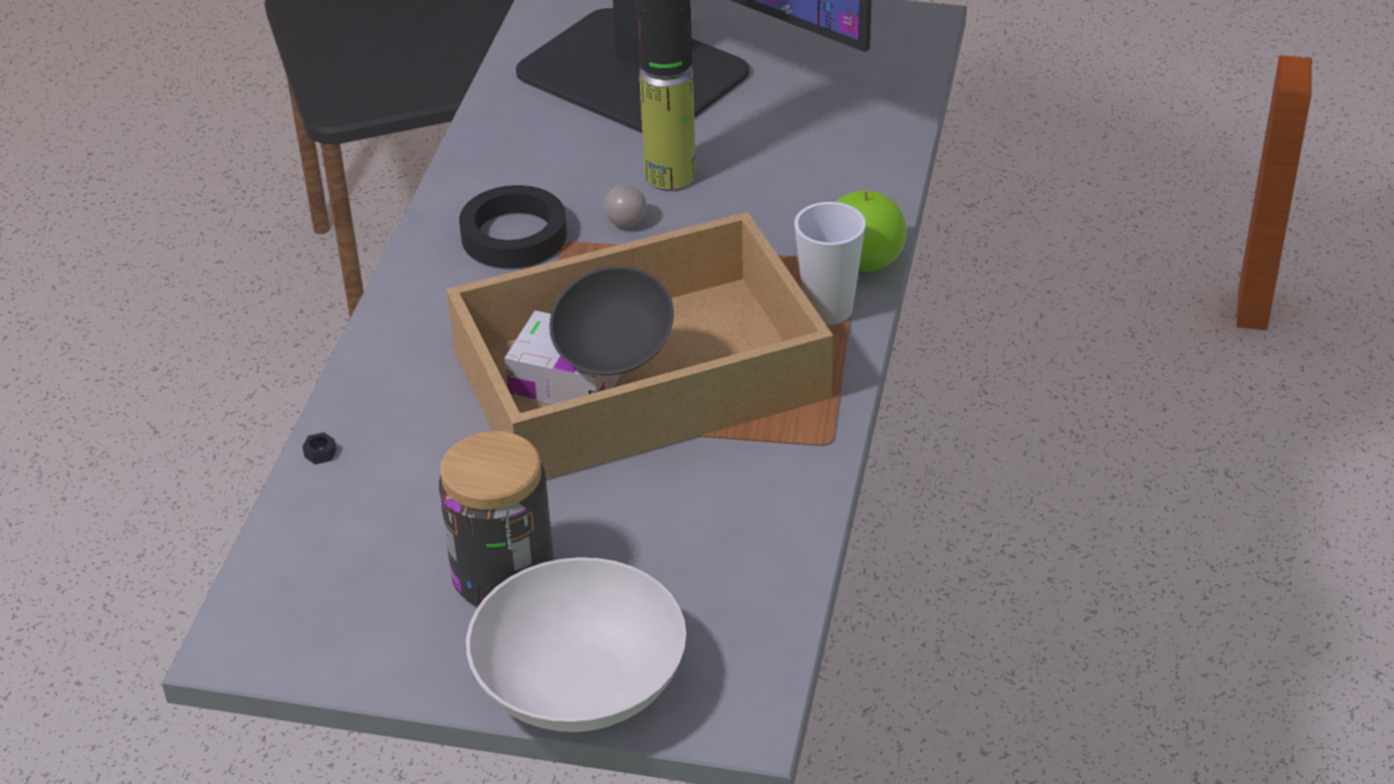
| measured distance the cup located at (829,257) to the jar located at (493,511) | 0.45 m. |
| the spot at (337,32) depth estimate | 3.33 m. |
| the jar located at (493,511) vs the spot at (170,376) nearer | The jar located at (493,511). |
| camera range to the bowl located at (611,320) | 2.01 m. |
